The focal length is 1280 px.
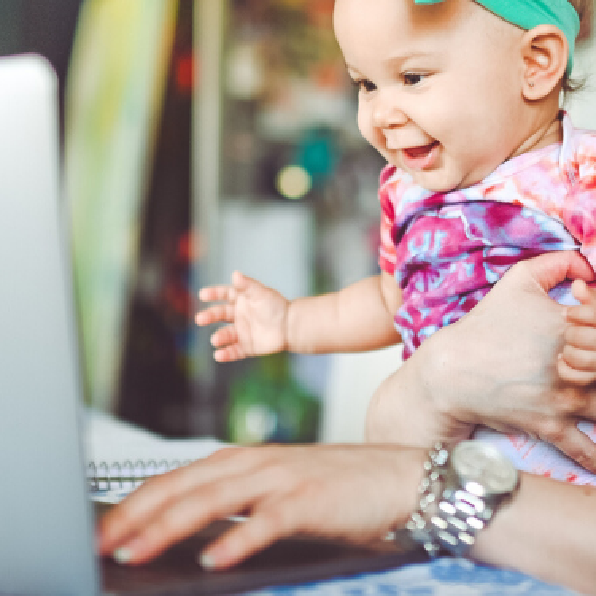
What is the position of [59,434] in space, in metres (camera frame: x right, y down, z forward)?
(-0.11, 0.06, 0.59)

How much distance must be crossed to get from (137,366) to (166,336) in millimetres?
139

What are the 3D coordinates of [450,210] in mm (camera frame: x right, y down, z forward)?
(143, -82, 1191)

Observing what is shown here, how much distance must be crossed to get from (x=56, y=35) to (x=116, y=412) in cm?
142

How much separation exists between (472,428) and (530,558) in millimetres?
375

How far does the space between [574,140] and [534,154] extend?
39mm

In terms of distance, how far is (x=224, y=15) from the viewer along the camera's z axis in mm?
4108

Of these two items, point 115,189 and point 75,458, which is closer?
point 75,458

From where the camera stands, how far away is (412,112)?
1.14 m

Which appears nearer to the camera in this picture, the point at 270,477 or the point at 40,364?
the point at 40,364

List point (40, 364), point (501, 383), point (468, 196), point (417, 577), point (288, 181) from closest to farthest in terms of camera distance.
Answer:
point (40, 364), point (417, 577), point (501, 383), point (468, 196), point (288, 181)

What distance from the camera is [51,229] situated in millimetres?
567

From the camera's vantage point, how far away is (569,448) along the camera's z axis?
39.9 inches

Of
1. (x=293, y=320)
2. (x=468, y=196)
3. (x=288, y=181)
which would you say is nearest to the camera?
(x=468, y=196)

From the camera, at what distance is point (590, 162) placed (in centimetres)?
112

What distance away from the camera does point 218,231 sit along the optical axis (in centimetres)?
409

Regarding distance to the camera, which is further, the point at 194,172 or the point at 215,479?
the point at 194,172

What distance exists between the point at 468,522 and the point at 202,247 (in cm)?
339

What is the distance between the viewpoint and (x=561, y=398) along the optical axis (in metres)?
1.00

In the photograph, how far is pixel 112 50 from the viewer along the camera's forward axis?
4539 mm

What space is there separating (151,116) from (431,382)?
3.22m

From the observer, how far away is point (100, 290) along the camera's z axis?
4597mm

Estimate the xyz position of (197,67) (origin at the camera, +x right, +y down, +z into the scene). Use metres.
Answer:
(-0.32, -0.74, 4.12)
